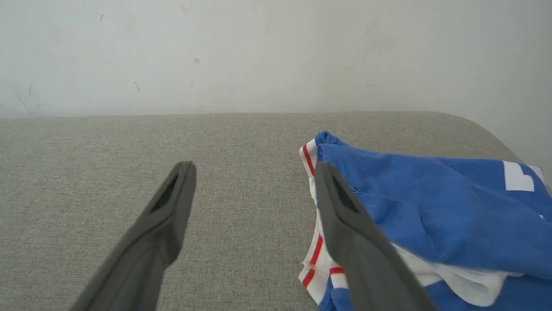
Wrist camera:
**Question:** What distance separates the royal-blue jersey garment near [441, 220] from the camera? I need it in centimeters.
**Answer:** 24.5

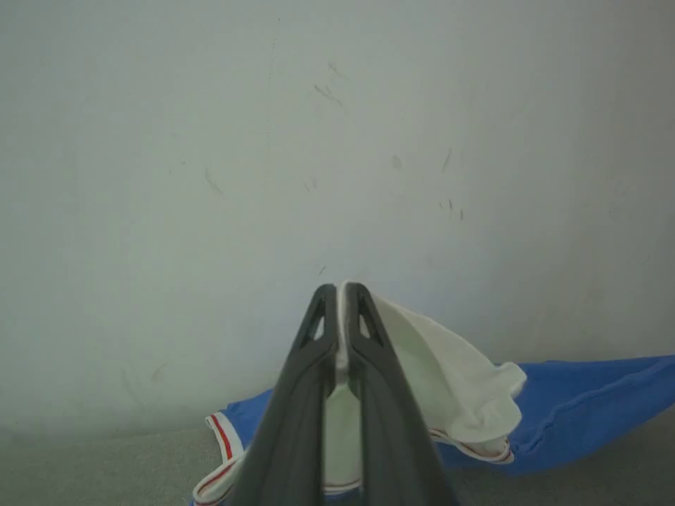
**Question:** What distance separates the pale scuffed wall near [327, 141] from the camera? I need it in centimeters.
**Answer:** 37.4

